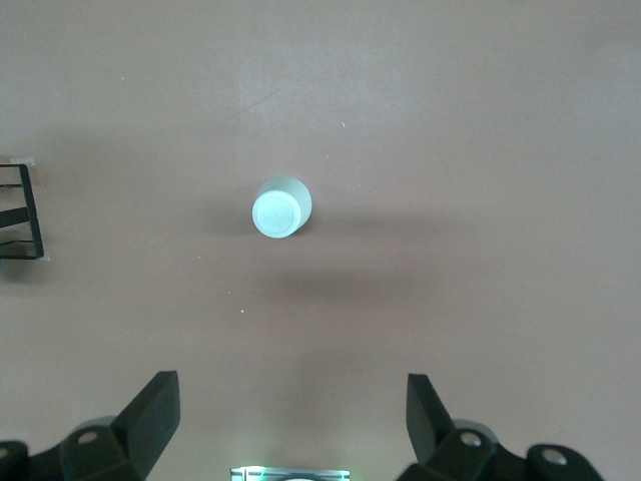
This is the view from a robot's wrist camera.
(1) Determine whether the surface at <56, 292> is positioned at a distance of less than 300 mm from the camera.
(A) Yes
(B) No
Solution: B
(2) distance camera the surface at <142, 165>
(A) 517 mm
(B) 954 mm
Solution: A
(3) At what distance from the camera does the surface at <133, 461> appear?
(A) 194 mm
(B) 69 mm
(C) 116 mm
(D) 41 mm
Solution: C
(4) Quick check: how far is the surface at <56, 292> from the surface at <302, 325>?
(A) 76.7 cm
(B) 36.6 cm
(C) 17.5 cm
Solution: B
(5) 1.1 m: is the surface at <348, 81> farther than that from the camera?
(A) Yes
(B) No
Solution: B
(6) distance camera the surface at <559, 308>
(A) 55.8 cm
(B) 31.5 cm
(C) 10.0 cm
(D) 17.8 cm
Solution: A
